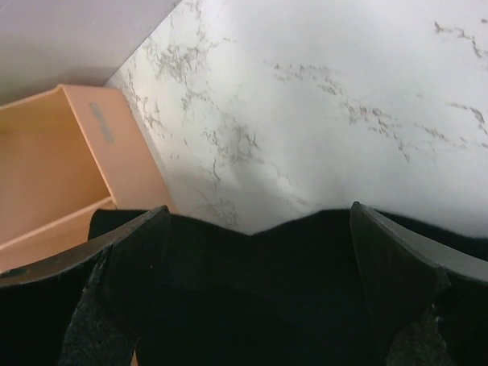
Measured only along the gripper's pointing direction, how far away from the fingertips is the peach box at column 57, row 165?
66 millimetres

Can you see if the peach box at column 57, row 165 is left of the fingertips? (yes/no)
yes

